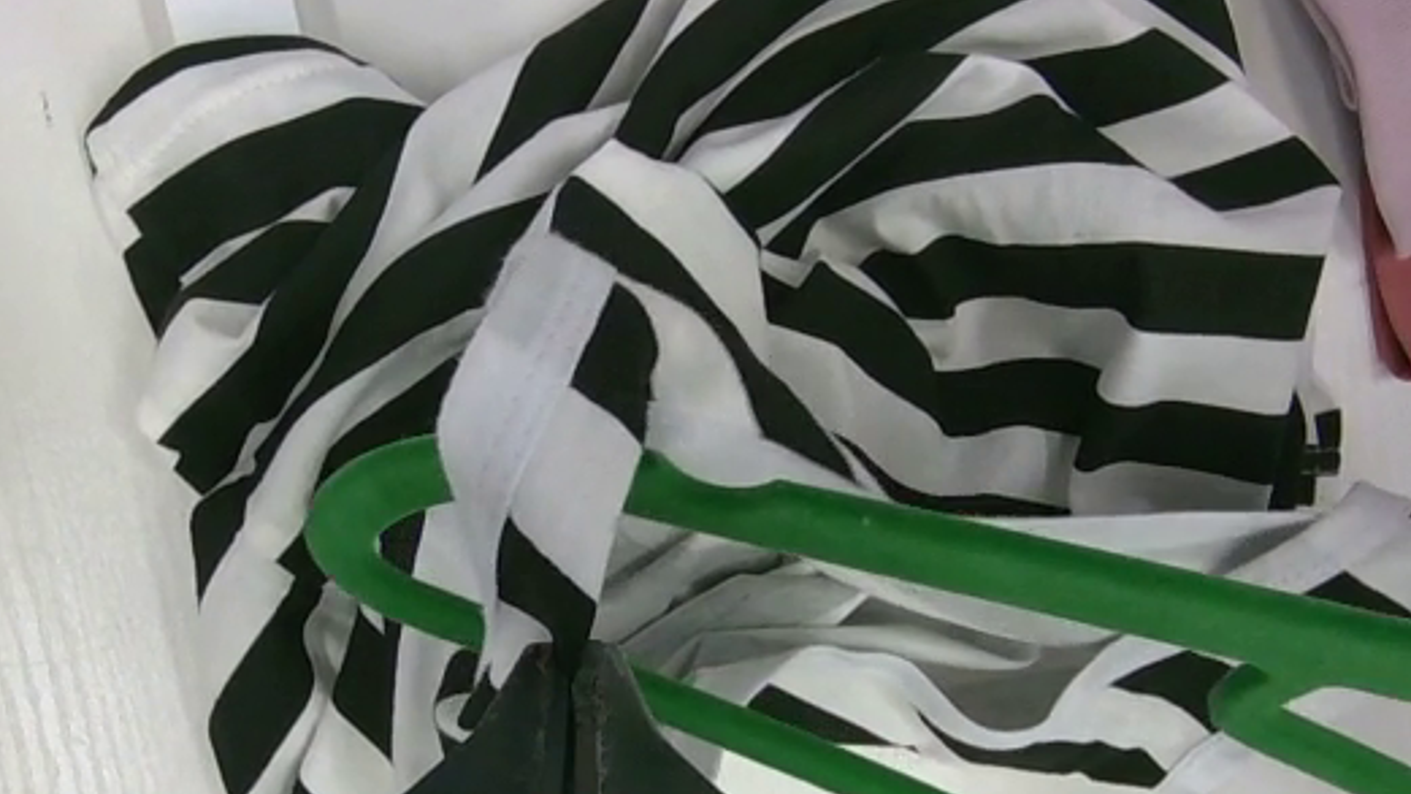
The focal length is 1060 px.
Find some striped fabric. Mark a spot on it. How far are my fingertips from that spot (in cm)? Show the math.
Where the fingertips would meet: at (572, 669), depth ≈ 14.9 cm
Striped fabric: at (905, 199), depth ≈ 25.6 cm
Forward = object depth - fingertip depth = 25.6 - 14.9 = 10.7 cm
Right of the fingertips ≈ 8.1 cm
Down from the fingertips ≈ -10.0 cm
Distance = sqrt(forward^2 + right^2 + down^2) = sqrt(10.7^2 + 8.1^2 + (-10.0)^2) = 16.7 cm
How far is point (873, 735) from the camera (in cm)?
28.0
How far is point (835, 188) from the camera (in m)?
0.260
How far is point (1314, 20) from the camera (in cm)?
28.9
